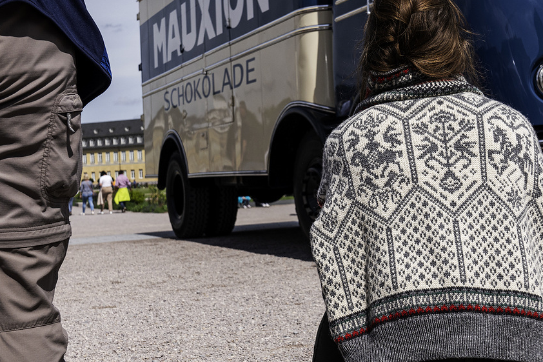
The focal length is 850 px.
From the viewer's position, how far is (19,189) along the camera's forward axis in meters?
1.64

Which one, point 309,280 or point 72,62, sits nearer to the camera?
point 72,62

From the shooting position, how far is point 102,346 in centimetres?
421

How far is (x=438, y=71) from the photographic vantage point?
1.90 m

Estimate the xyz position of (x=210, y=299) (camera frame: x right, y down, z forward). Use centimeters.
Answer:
(-38, 74, 539)

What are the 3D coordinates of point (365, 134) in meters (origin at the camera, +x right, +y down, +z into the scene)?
(0.21, -0.10, 1.87)

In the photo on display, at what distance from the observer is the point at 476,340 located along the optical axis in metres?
1.74

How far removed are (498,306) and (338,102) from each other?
4692mm

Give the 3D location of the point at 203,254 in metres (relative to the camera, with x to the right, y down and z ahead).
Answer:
(-0.65, 0.71, 8.26)

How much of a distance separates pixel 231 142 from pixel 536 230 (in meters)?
6.45

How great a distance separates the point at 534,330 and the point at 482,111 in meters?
0.48

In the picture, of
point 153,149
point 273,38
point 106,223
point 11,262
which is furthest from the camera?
point 106,223

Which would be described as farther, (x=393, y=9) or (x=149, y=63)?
(x=149, y=63)

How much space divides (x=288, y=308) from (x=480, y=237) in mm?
3160

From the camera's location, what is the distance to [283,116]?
6942 millimetres

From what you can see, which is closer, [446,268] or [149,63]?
[446,268]

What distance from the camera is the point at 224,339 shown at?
415cm

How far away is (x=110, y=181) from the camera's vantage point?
3796 centimetres

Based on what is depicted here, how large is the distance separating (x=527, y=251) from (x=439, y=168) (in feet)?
0.85

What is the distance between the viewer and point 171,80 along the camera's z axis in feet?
33.4

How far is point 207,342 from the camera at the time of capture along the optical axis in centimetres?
409

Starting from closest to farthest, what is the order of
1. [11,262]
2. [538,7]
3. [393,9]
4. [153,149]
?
[11,262] < [393,9] < [538,7] < [153,149]

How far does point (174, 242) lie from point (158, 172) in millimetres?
1007
